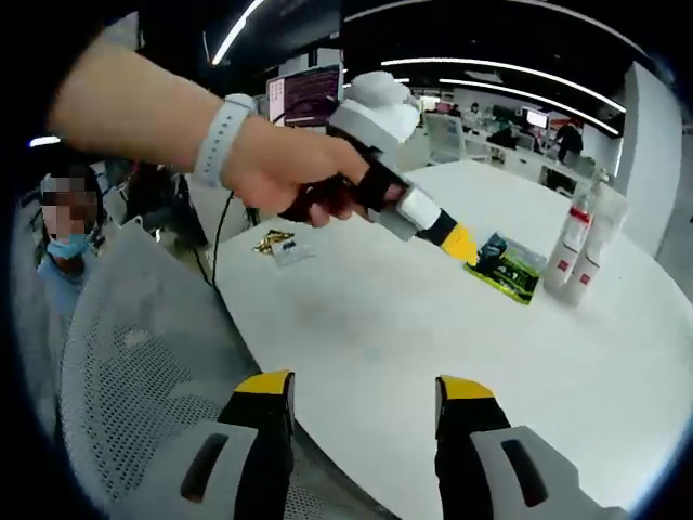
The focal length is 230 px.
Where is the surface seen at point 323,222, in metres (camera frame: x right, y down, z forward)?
(-0.034, -0.043, 0.198)

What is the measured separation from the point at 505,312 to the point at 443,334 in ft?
0.32

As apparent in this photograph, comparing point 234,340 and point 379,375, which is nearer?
point 379,375

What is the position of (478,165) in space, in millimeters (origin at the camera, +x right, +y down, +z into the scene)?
(537, -489, 878)

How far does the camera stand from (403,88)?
14.5 centimetres

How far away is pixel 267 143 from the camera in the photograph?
0.13m

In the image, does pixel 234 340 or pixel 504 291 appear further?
pixel 504 291

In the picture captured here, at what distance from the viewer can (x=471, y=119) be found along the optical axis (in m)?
4.04

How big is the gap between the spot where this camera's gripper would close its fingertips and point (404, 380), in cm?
8.5

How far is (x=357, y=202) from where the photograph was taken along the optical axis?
18.3 cm

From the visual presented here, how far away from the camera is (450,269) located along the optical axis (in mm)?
315

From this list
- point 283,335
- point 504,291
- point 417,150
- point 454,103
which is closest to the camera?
point 283,335

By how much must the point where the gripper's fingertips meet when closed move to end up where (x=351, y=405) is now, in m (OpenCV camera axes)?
(-0.020, 0.062, 0.049)

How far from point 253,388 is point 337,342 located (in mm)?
150

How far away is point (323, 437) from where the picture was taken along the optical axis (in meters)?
0.15

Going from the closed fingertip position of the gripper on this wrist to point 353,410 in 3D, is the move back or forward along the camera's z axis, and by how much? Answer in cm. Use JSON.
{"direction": "forward", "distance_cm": 4.5}

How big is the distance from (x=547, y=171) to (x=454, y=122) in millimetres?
1188

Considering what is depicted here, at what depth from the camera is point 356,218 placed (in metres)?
0.44

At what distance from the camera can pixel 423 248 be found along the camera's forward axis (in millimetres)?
354

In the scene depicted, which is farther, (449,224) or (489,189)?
(489,189)

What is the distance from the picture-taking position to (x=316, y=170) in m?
0.15

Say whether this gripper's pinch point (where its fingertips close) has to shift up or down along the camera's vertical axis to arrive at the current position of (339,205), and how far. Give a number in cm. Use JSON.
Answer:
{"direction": "up", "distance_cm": 11.2}

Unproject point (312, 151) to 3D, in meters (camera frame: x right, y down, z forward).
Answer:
(-0.034, -0.084, 0.142)

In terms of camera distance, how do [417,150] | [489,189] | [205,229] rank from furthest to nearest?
1. [417,150]
2. [205,229]
3. [489,189]

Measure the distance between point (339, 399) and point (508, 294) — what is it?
0.823 ft

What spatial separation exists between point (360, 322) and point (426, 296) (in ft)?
0.29

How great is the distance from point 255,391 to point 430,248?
32.7cm
